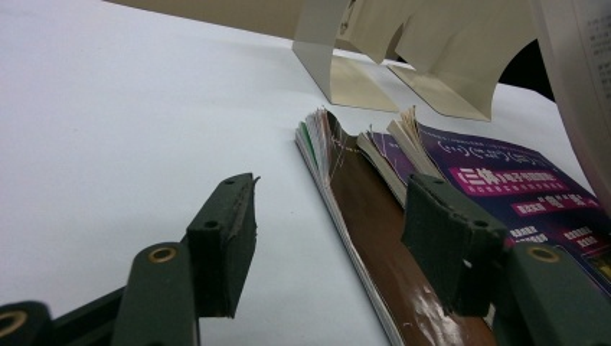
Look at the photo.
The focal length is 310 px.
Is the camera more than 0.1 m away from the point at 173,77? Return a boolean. True
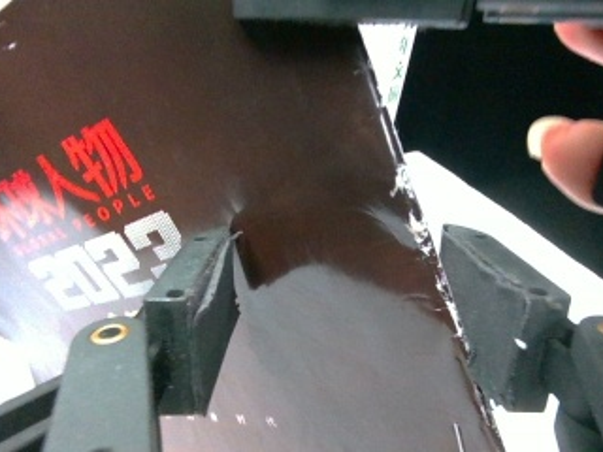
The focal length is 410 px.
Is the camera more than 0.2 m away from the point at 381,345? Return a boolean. False
